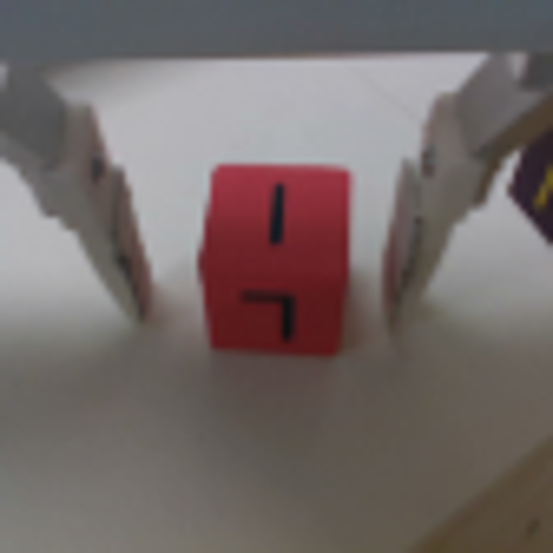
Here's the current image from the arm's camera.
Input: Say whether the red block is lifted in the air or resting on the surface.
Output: Resting on the surface
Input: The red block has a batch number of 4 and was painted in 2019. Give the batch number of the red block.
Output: The red block's batch number is 4.
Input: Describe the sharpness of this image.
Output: The image is blurry and low in resolution.
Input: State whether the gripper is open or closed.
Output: Open
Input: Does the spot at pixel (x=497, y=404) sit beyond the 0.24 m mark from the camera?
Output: No.
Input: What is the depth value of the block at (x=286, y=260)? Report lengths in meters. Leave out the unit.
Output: 0.166
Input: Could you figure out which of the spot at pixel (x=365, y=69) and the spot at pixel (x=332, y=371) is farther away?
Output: spot at pixel (x=365, y=69)
